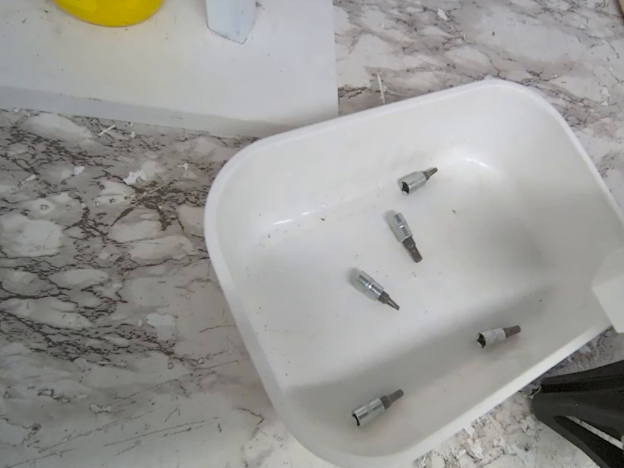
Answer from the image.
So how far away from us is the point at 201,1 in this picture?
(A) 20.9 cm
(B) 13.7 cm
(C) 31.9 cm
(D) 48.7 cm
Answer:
(C)
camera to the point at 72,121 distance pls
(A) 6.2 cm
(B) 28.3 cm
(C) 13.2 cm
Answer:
(B)
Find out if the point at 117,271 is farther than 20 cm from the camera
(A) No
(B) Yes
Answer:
(B)
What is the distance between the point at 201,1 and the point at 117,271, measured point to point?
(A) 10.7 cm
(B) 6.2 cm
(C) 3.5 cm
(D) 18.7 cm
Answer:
(D)
